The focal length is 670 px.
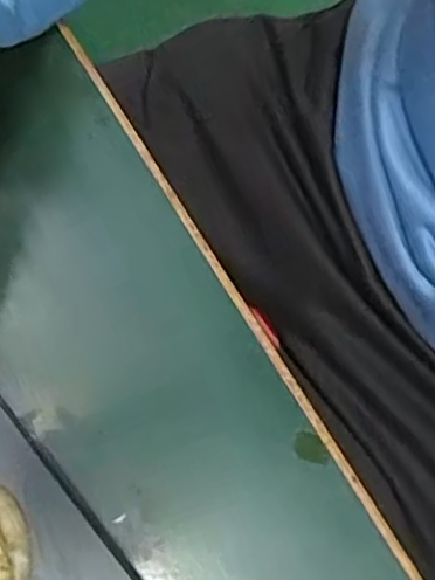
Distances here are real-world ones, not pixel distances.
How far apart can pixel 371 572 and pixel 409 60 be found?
260mm

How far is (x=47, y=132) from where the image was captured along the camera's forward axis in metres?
0.260

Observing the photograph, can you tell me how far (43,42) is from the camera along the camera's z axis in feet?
0.844

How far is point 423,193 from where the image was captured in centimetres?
36.0

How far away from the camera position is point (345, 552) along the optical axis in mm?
260

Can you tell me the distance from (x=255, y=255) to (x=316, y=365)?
0.091 m

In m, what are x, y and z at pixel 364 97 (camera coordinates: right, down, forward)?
(0.084, -0.111, 0.417)

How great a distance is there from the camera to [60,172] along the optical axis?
0.876ft

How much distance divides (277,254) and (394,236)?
13.6 centimetres

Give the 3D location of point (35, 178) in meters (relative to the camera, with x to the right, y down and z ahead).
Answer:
(-0.071, -0.043, 0.260)

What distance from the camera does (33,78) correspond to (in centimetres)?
25.6

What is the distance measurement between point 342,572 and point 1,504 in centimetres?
13.8

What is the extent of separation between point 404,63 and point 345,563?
264 millimetres

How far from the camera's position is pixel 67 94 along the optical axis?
0.857ft

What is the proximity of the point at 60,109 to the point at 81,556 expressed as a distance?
0.165 metres

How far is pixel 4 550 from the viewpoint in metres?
0.179

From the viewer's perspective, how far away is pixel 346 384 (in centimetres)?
47.5

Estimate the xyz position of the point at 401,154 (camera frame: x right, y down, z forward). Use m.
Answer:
(0.096, -0.070, 0.375)
